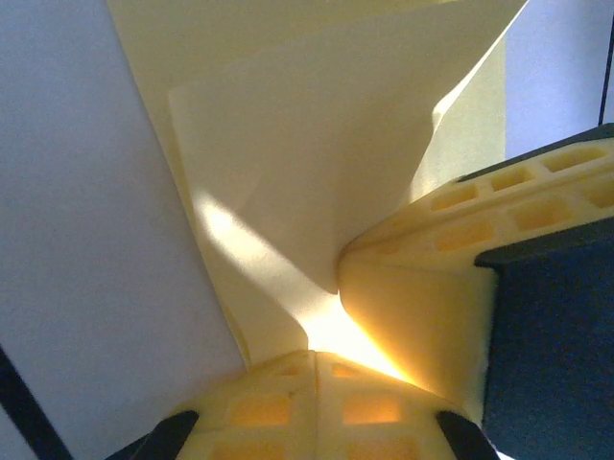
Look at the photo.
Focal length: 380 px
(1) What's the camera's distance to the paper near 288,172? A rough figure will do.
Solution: Somewhere near 0.08m.
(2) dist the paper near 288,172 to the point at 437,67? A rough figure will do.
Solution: Roughly 0.05m in a straight line.
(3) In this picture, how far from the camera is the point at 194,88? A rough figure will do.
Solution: Estimated at 0.06m.
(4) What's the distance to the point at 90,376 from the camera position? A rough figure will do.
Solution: Estimated at 0.07m.
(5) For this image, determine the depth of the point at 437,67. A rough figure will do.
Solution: 0.09m from the camera.
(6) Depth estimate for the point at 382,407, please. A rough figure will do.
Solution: The camera is 0.07m from the point at 382,407.
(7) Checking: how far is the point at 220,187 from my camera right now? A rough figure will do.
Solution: About 0.07m from the camera.
